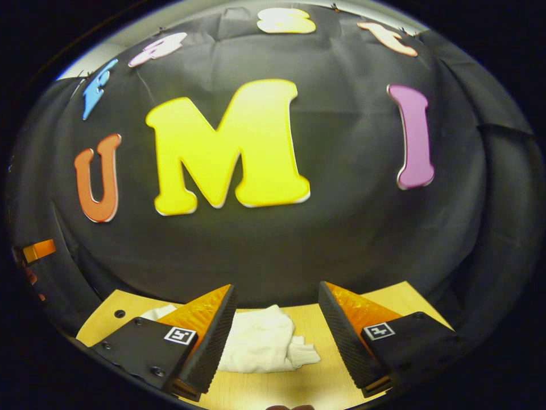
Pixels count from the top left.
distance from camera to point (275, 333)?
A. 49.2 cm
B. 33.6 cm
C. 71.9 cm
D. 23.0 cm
B. 33.6 cm
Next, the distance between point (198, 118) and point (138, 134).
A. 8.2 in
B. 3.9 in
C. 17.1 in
A. 8.2 in
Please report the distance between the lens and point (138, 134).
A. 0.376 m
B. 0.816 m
A. 0.376 m
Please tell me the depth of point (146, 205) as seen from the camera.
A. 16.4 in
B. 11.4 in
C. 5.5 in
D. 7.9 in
A. 16.4 in
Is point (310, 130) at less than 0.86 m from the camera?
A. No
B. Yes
B. Yes
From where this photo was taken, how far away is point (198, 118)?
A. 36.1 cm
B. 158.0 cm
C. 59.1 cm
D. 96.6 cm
A. 36.1 cm
